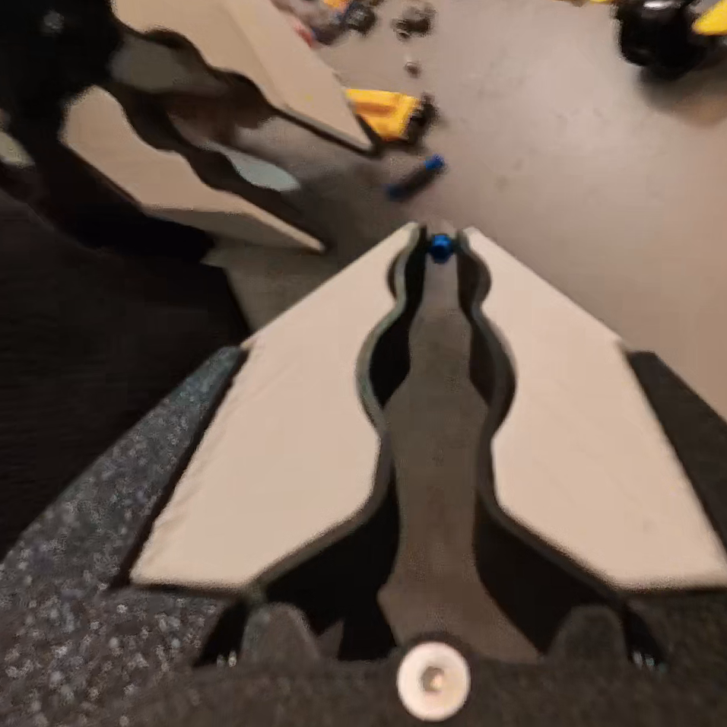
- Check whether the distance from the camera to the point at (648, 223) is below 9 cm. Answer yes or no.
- no
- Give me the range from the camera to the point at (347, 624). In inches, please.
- 9.1 in
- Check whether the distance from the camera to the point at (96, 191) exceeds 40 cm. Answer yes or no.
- no
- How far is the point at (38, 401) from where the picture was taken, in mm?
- 240 mm
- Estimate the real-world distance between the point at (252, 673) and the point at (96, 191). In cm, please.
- 17.9 cm
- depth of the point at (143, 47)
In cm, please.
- 20.6 cm
